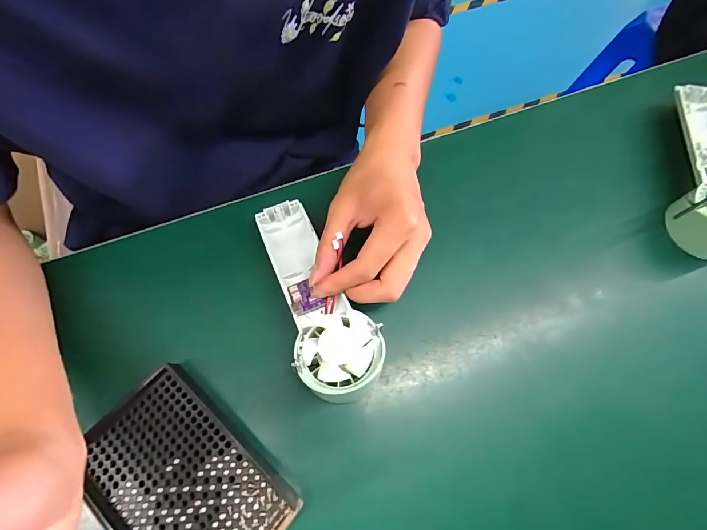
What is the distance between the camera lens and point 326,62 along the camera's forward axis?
0.338 m

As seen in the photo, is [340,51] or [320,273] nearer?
[320,273]

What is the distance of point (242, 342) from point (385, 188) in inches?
7.82

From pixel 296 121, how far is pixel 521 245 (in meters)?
0.267

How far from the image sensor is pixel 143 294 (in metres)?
0.331

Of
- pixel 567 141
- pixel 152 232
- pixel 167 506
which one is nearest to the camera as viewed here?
pixel 167 506

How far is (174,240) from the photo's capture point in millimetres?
343

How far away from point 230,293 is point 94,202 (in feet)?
0.632

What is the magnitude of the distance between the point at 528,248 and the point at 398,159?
0.497 ft

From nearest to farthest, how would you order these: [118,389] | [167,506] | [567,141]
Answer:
[167,506]
[118,389]
[567,141]

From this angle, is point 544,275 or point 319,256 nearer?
point 319,256

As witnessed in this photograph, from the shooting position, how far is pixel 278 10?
0.900 feet

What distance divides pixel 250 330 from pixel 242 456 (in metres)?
0.120

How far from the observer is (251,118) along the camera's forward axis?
0.372 meters

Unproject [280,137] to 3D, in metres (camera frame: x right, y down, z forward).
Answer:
(-0.083, -0.145, 0.421)

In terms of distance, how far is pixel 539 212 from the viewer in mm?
358

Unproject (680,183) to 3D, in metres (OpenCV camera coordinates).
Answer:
(0.303, -0.076, 0.342)

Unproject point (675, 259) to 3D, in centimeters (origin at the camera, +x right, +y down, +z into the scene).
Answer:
(28.3, -0.5, 32.5)

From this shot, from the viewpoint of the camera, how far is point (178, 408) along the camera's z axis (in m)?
0.268

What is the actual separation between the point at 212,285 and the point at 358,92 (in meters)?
0.241

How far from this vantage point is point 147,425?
26.3 cm

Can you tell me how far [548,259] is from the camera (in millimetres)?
334

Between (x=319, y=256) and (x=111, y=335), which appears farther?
(x=111, y=335)
